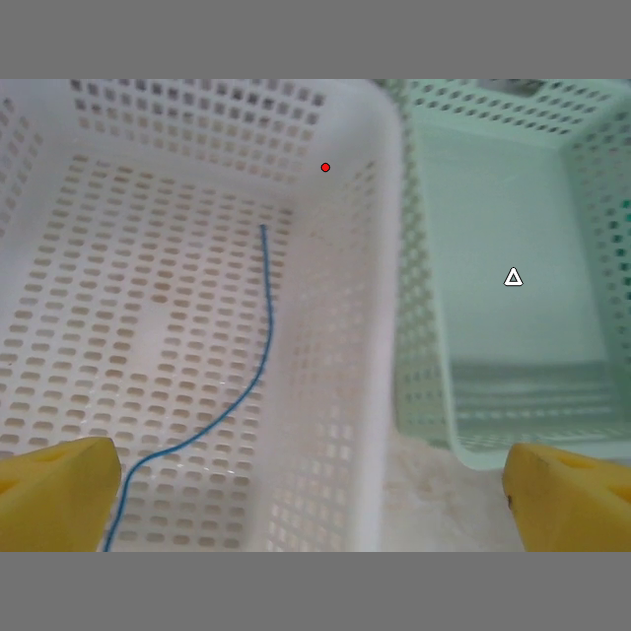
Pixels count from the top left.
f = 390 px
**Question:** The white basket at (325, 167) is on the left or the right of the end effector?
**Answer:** right

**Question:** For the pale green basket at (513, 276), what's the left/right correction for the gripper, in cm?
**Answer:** right by 19.5cm

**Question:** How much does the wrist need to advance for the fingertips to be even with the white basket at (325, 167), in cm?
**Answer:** 25.0cm

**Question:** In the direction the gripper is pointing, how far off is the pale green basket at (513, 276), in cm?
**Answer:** 28.6cm

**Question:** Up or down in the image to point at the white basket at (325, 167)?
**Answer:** up

